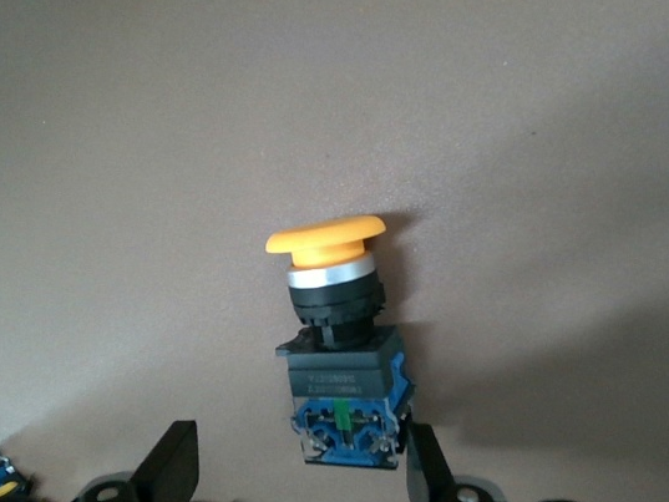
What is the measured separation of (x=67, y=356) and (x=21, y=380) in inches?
1.61

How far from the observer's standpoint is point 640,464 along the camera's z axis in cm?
14.5

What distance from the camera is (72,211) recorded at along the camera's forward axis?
0.224 meters

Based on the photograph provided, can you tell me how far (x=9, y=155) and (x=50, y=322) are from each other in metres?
0.084

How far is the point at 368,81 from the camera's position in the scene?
0.164 m

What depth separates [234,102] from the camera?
18.5 cm

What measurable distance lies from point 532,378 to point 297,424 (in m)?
0.078

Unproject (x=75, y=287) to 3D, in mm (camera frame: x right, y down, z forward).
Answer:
(-124, 17, 230)

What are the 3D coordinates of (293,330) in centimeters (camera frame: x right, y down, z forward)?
(-1.6, 3.1, 18.7)

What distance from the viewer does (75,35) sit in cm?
21.1

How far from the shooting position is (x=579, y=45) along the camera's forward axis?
0.139 m

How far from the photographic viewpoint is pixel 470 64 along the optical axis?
0.496 ft

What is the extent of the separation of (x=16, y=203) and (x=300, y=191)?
15.6 centimetres

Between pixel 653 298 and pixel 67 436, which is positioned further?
pixel 67 436

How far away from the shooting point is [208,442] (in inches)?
8.29

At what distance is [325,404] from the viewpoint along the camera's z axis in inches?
5.96

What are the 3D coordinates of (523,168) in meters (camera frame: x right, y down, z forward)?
(0.058, -0.025, 0.149)

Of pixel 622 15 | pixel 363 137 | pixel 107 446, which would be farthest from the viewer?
pixel 107 446

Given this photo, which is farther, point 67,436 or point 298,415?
point 67,436

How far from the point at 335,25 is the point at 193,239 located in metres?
0.099

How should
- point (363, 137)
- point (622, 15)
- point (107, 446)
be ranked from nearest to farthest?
point (622, 15), point (363, 137), point (107, 446)

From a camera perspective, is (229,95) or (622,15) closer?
(622,15)

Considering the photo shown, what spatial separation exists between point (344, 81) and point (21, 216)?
0.177m
